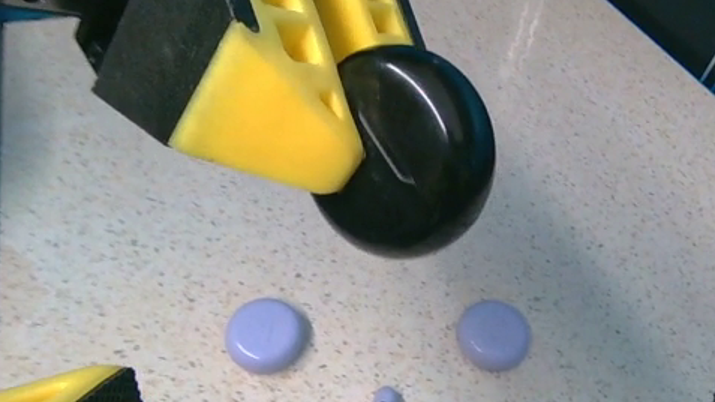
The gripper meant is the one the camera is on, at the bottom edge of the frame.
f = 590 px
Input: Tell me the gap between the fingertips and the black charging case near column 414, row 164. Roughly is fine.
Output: about 2 inches
